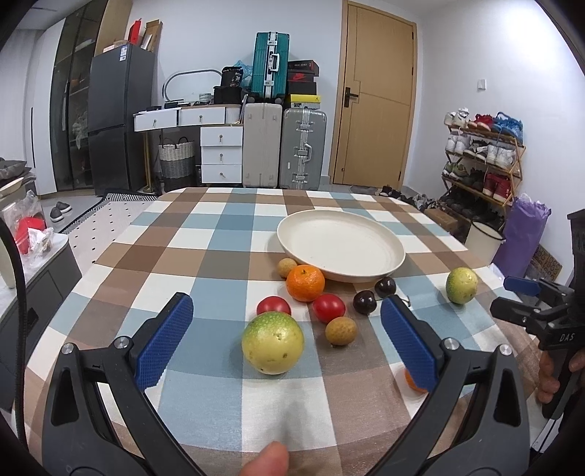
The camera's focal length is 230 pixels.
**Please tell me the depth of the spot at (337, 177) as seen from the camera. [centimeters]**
305

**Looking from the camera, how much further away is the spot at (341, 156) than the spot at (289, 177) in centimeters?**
56

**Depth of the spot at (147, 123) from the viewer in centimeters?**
188

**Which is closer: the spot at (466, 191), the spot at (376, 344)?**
spot at (376, 344)

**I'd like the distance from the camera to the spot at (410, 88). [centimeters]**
247

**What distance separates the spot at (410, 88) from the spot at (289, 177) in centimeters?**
236

